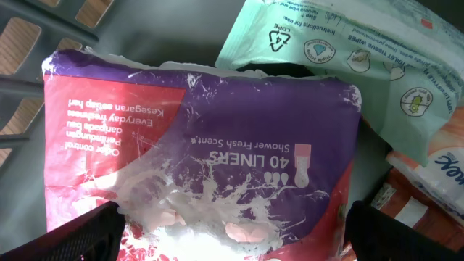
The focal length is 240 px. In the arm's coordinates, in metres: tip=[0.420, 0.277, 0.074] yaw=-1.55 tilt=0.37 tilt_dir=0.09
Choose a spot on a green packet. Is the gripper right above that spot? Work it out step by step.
Green packet: at (384, 43)
Spot straight below the gripper: (231, 214)
Error right in the picture ≈ 0.059 m
Error up in the picture ≈ 0.069 m
Picture right, in the arm's axes = (cos(yaw), sin(yaw)) = (cos(-1.55), sin(-1.55)) = (0.021, -1.000)
Picture up, in the arm's axes = (-sin(yaw), cos(yaw)) = (1.000, 0.021)
Move = error right * picture right + error up * picture up = 0.059 * (0.021, -1.000) + 0.069 * (1.000, 0.021) = (0.070, -0.058) m
New position = tip + move = (0.420, 0.277) + (0.070, -0.058) = (0.490, 0.219) m
Distance to move = sqrt(0.070^2 + (-0.058)^2) = 0.091 m
Lined up (within 0.02 m)? 0.091 >= 0.02, so no
